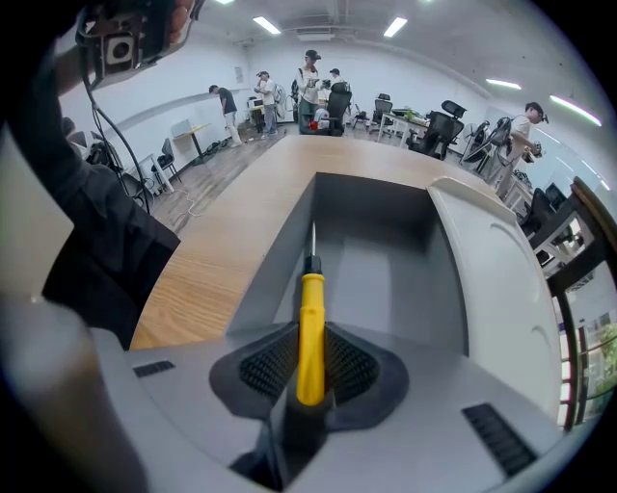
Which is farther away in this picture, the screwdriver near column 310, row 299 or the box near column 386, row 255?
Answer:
the box
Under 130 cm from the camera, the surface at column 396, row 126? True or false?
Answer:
false
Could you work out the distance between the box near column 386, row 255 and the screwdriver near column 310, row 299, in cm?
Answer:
9.6 cm
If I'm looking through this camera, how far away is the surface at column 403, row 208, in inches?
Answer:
5.5 in
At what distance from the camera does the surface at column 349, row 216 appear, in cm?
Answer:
16.8 cm
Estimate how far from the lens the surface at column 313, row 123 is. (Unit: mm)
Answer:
1703 mm
